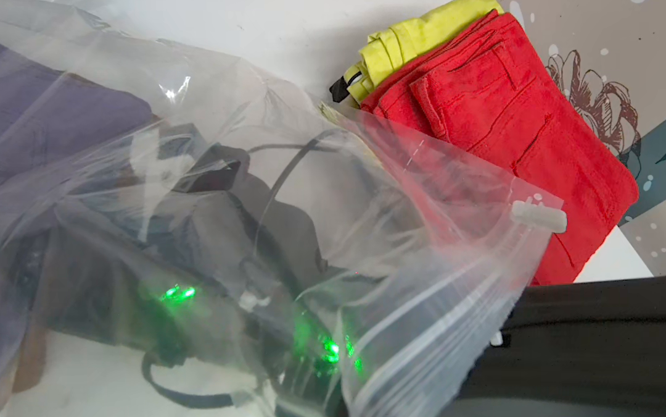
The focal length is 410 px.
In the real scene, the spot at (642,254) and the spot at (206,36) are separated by 70.6 centimeters, point to point.
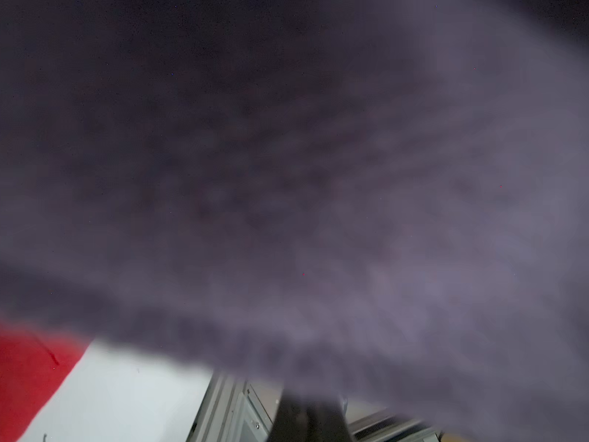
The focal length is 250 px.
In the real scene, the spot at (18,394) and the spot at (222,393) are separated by 36.5 centimeters, point to point.
